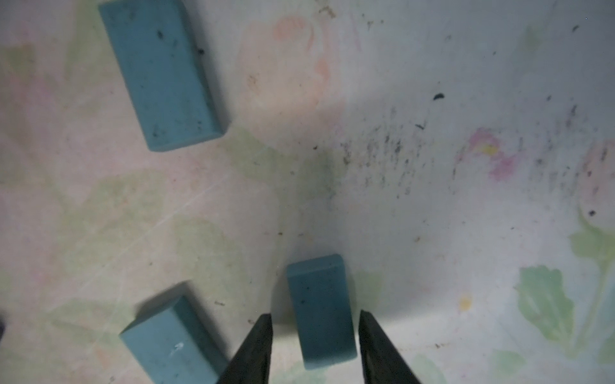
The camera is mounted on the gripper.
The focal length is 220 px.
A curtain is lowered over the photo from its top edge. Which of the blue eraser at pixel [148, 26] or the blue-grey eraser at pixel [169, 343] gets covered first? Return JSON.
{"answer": "the blue eraser"}

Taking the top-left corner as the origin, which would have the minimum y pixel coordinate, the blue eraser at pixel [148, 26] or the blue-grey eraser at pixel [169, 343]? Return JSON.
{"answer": "the blue eraser"}

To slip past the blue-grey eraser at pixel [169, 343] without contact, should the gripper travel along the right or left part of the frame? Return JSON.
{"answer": "right"}

